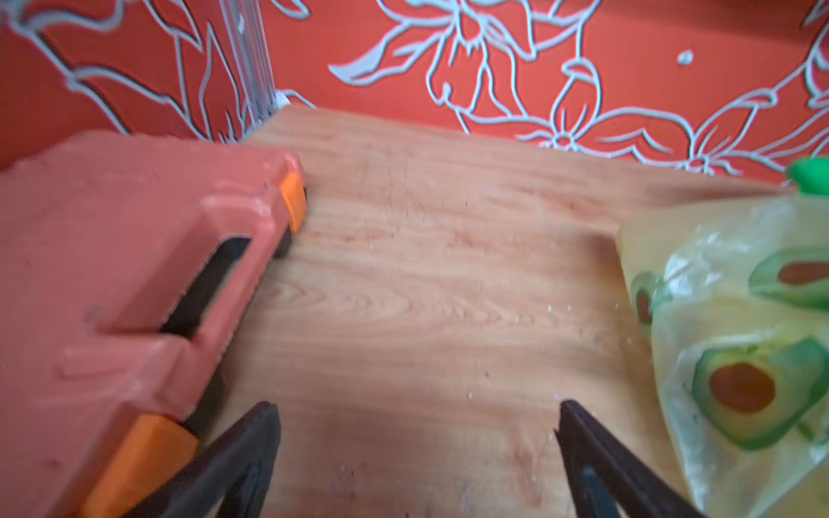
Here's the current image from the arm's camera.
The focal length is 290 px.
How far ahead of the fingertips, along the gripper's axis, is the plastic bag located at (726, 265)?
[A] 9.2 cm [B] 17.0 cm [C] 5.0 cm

A

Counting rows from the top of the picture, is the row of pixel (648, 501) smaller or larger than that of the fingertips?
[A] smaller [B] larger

B

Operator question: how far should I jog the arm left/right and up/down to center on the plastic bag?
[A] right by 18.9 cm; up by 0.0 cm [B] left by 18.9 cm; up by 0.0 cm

A

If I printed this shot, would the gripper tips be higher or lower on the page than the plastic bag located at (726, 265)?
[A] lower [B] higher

A

